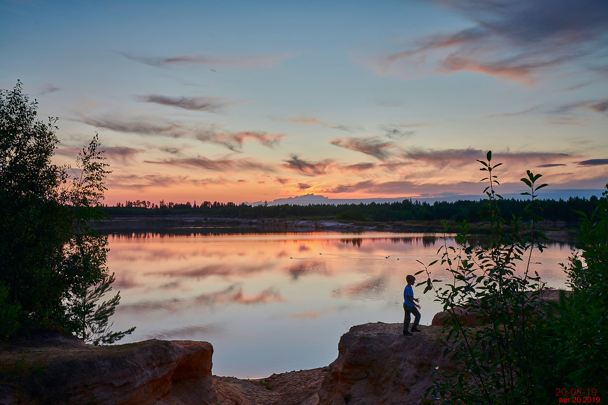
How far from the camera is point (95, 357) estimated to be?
10.4 metres

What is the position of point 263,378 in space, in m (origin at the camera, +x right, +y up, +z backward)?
(-1.95, -8.40, -18.33)

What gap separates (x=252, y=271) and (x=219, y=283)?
26.9ft

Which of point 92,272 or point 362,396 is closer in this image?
point 362,396

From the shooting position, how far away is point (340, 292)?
34844 mm

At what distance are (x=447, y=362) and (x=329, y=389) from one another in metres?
4.81

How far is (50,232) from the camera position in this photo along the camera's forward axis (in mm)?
15820

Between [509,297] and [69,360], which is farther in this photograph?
[69,360]

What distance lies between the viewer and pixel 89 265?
55.0 ft

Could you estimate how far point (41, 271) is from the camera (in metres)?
14.5

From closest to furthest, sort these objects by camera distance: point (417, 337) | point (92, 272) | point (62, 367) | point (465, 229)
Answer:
point (465, 229) < point (62, 367) < point (417, 337) < point (92, 272)

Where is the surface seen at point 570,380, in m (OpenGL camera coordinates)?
(2.94, -1.97, -4.25)

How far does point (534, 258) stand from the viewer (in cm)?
4950

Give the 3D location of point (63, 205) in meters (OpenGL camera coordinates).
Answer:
(-10.52, -0.12, -16.78)

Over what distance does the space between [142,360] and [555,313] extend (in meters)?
11.7

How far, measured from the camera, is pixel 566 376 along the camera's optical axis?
4.17 meters

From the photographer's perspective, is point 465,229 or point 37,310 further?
point 37,310

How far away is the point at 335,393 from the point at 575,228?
10711 mm

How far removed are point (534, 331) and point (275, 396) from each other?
1371cm

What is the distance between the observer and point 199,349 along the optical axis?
14.0 meters

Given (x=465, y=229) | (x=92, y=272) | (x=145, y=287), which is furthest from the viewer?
(x=145, y=287)

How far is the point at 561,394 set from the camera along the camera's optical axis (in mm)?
4422

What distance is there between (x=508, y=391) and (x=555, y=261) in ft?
179
